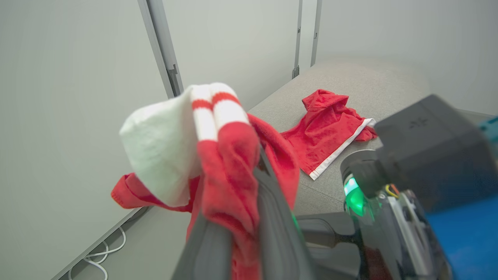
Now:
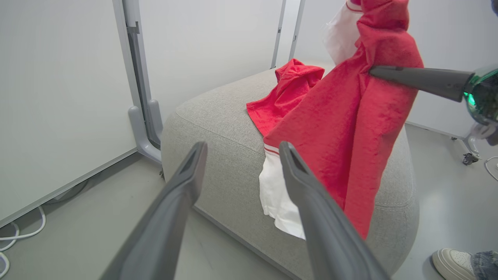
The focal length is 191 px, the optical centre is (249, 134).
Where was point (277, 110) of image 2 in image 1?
[307, 138]
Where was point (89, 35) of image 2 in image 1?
[140, 86]
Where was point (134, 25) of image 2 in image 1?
[172, 67]
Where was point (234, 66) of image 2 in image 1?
[258, 76]
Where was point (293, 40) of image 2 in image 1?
[314, 37]
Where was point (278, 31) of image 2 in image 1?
[298, 31]
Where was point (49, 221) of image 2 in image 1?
[128, 236]
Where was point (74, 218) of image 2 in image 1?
[147, 232]
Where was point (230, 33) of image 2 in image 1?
[252, 48]
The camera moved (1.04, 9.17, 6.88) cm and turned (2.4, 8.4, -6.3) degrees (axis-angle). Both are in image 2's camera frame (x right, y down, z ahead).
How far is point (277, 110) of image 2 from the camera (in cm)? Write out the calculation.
Match in image 1: (307, 138)
Lens distortion: small
Without the rotation = (307, 138) rotated by (-2.4, -8.4, 6.3) degrees = (276, 150)
Shift in y = 150 - 110 = 40 px
Pixels from centre = 150 - 134 = 16 px
Depth = (focal length * move down - pixels from centre * move ahead) / shift = (191 * 9.17 - 16 * 6.88) / 40 = (1751.47 - 110.08) / 40 = 1641.39 / 40 = 41.0 cm
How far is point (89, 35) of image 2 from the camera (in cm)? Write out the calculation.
Match in image 1: (140, 86)
Lens distortion: too large to triangulate
Depth by eye ≈ 47.7 cm
